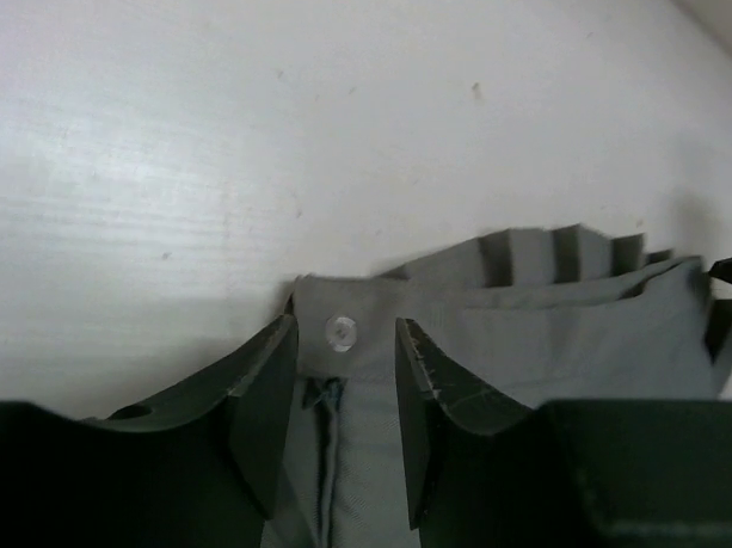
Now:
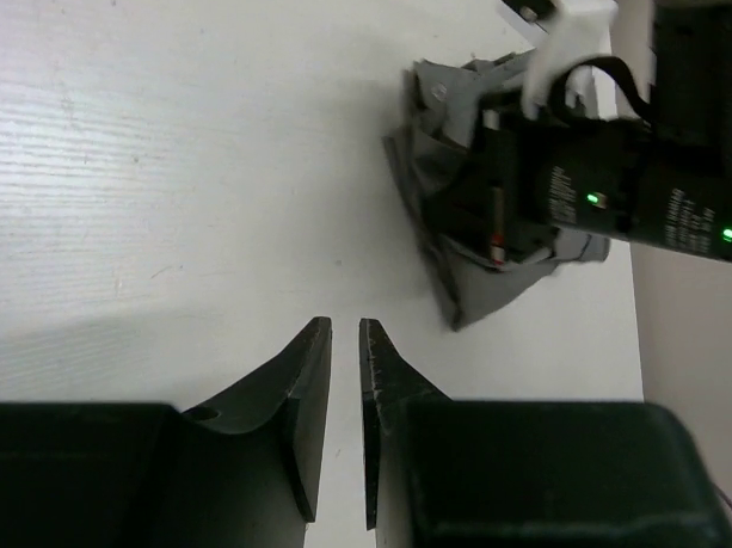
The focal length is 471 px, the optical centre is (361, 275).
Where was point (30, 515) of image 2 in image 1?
on the gripper
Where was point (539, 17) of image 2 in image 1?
moved
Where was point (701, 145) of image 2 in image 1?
moved
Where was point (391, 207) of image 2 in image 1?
hidden
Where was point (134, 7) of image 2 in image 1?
[318, 216]
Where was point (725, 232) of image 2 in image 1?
moved
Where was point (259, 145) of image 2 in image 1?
hidden
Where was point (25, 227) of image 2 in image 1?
hidden
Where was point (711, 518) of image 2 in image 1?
on the gripper
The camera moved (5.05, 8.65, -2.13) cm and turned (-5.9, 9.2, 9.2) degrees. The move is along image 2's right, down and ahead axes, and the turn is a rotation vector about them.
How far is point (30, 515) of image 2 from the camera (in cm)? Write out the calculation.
In image 1: it moves with the camera, so can't triangulate
Depth ~ 3.0 cm
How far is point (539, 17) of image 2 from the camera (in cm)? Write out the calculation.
In image 1: it moved, so can't triangulate
Depth ~ 24.4 cm
